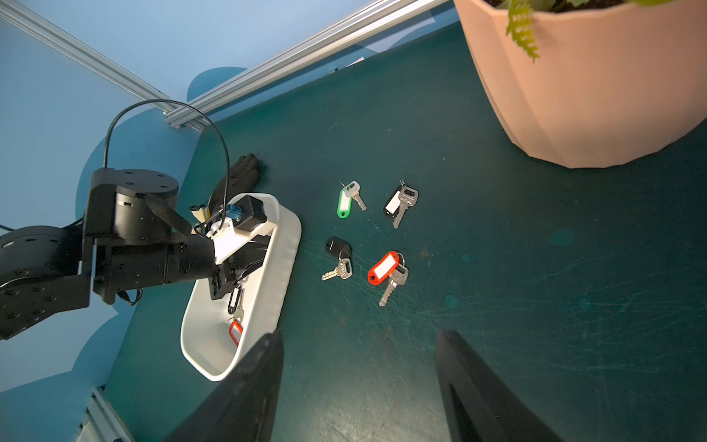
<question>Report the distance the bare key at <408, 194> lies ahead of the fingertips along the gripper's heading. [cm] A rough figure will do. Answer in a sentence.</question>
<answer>The along-axis distance from the fingertips to the bare key at <408, 194> works out to 25 cm.</answer>
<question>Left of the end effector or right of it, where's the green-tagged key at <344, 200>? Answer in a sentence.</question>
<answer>Relative to the gripper, the green-tagged key at <344, 200> is on the left.</answer>
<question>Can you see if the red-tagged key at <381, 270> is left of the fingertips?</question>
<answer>nope</answer>
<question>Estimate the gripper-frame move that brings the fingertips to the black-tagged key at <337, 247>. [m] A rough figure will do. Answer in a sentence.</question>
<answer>The fingertips will meet the black-tagged key at <337, 247> after a gripper-frame move of 0.03 m to the left, 0.12 m down and 0.24 m forward.</answer>
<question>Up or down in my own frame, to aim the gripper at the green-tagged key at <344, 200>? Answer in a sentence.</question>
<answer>For pointing at the green-tagged key at <344, 200>, the required vertical shift in the gripper's frame is down.</answer>
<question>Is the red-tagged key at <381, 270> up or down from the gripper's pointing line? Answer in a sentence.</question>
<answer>For pointing at the red-tagged key at <381, 270>, the required vertical shift in the gripper's own frame is down.</answer>
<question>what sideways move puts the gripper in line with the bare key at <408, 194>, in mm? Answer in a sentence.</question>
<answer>The left/right displacement of the bare key at <408, 194> relative to the tool tip is 69 mm to the right.</answer>
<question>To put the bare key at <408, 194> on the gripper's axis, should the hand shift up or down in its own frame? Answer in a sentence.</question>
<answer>In gripper coordinates, pointing straight at the bare key at <408, 194> requires the gripper to move down.</answer>
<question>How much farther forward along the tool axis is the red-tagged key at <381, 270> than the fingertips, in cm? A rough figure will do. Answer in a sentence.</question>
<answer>The red-tagged key at <381, 270> lies ahead of the gripper tips, along the gripper axis, by 19 cm.</answer>
